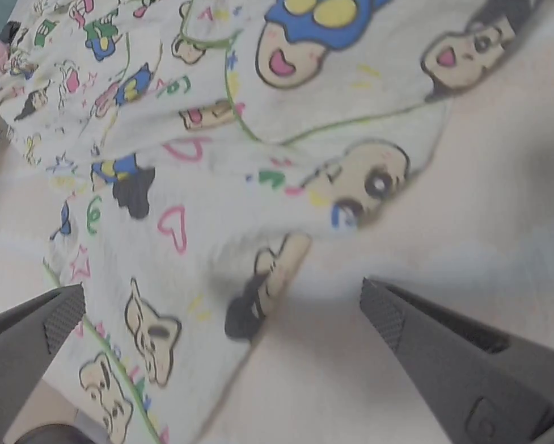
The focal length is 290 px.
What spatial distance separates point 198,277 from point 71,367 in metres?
0.131

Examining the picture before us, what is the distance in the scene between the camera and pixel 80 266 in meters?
0.170

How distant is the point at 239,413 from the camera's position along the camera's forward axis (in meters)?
0.116

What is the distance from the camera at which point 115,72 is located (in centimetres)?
18.0

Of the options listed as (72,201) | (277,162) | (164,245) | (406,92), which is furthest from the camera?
(72,201)

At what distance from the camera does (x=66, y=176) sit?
19.4 cm

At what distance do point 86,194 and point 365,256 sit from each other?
0.178 metres

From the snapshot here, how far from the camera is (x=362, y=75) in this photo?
0.093m

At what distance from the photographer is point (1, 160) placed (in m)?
0.298

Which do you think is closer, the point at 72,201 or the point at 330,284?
the point at 330,284

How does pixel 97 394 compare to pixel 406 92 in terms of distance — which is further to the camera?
pixel 97 394

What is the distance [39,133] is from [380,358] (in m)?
0.332

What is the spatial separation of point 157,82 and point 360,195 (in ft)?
0.447

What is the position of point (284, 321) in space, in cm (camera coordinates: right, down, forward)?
(0.4, 3.7, 11.3)

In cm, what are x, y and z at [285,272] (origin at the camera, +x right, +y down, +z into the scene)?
(0.3, 1.9, 11.5)

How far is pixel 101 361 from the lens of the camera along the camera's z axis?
15.3cm

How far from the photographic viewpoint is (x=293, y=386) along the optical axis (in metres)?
0.109

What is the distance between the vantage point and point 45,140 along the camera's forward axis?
8.75 inches

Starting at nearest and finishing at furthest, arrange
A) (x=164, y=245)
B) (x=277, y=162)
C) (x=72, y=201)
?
(x=277, y=162)
(x=164, y=245)
(x=72, y=201)

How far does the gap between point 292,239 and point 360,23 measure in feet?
0.259

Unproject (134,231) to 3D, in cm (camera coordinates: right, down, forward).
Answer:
(-7.7, 0.8, 15.1)

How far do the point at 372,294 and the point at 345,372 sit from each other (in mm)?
31

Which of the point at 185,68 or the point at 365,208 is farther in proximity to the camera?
the point at 185,68
